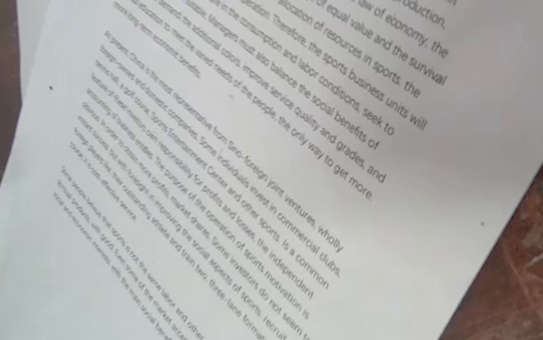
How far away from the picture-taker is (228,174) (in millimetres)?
180

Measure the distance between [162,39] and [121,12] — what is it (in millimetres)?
29

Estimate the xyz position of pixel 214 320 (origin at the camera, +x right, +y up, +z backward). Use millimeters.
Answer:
(-18, -50, -187)

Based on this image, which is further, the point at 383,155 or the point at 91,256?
the point at 91,256

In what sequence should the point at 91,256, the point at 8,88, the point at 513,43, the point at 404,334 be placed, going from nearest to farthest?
1. the point at 513,43
2. the point at 404,334
3. the point at 91,256
4. the point at 8,88

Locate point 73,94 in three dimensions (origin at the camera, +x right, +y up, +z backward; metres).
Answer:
(-0.083, 0.033, -0.239)

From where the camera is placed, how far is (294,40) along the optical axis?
0.512 feet

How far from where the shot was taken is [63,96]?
245mm

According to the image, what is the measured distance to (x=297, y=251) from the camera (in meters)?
0.16

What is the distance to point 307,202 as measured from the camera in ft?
0.51

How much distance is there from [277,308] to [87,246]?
107 millimetres

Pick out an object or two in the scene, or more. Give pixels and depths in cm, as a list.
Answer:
- tilted sheet (284, 107): 16.1 cm

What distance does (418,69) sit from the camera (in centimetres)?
12.7

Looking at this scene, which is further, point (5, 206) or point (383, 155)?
point (5, 206)

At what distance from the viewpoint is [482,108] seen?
11.5 cm

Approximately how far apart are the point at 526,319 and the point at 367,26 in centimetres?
8.9

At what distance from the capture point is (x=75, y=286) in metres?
0.24

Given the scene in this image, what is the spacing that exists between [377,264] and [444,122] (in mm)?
45
